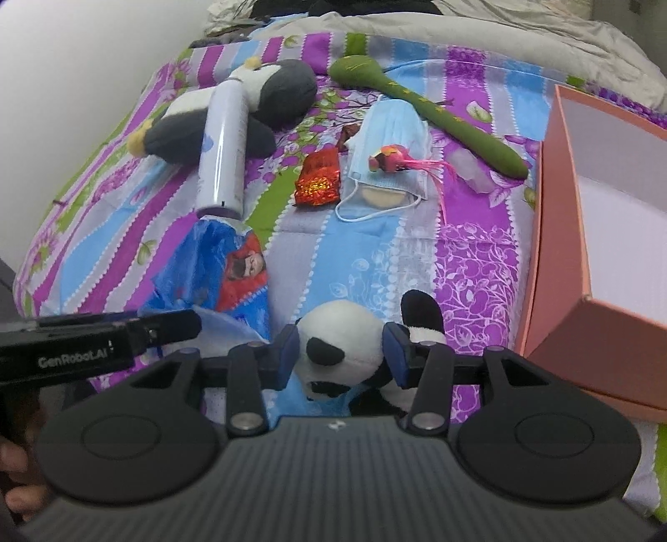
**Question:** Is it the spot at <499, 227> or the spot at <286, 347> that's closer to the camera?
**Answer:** The spot at <286, 347>.

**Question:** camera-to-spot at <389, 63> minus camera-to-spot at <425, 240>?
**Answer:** About 0.256 meters.

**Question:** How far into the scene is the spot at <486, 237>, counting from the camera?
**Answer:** About 0.275 meters.

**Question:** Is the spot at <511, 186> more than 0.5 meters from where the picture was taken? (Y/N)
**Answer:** N.

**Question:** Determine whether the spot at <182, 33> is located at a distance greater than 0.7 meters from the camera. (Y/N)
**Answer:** Y.

